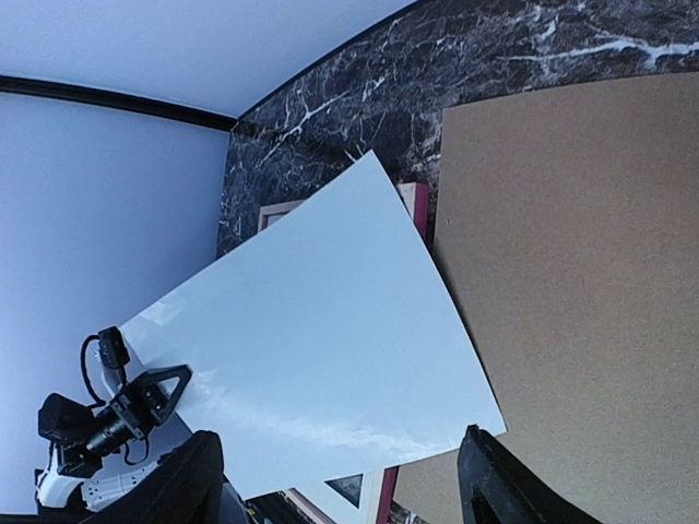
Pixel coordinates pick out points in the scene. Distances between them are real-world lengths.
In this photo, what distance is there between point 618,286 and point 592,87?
149mm

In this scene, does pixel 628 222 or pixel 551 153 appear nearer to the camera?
pixel 628 222

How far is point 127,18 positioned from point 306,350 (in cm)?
55.4

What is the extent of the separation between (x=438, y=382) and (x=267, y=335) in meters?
0.198

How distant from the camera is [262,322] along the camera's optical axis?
416 millimetres

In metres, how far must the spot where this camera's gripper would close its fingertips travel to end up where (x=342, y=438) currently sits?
0.322

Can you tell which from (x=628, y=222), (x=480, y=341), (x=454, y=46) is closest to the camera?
(x=628, y=222)

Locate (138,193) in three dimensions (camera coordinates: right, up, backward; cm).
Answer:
(-45.4, 15.6, -75.1)

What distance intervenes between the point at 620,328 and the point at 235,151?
2.552 ft

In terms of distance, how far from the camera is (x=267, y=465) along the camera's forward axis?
424 millimetres

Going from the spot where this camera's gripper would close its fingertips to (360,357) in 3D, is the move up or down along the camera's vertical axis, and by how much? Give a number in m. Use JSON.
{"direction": "down", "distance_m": 0.044}

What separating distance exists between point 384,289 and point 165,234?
63.0cm

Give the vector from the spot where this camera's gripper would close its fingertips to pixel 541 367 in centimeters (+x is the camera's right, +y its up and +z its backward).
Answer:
(15.0, -2.6, -15.0)

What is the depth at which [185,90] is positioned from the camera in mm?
691

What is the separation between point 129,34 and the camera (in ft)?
1.536

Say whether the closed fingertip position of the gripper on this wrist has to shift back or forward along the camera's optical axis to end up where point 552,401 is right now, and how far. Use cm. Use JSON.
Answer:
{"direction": "forward", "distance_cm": 13.9}

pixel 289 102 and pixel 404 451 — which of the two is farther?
pixel 289 102

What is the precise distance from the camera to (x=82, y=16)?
39.9 cm

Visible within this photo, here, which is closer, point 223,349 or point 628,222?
point 628,222

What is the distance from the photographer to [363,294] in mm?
368

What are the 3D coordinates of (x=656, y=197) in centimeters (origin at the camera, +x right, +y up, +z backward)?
(21.0, 4.4, -18.3)

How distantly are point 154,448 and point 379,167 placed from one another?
822 millimetres

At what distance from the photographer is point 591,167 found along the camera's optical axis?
222mm

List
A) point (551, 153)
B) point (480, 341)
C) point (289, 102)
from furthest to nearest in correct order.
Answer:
point (289, 102)
point (480, 341)
point (551, 153)

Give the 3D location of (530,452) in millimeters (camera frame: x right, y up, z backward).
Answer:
(147, -147, -238)

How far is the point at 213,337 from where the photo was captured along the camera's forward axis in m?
0.433

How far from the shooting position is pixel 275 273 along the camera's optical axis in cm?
40.8
